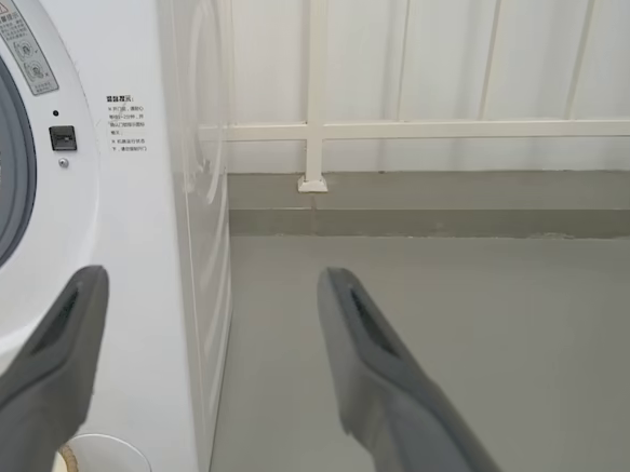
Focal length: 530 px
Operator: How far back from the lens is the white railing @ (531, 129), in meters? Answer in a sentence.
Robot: In camera coordinates, the white railing @ (531, 129) has a depth of 1.448 meters.
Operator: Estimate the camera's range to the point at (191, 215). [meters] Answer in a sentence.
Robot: Measured from the camera, the point at (191, 215) is 0.526 meters away.
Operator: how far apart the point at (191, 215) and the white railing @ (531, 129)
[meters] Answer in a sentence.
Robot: In the real scene, the point at (191, 215) and the white railing @ (531, 129) are separated by 1.151 meters, point to point.
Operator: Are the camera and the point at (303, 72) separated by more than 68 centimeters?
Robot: yes
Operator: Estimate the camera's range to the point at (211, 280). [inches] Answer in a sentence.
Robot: The point at (211, 280) lies at roughly 27.0 inches from the camera.
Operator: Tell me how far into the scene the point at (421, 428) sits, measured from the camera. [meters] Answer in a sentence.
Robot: The z-distance from the camera to the point at (421, 428) is 0.075 meters.
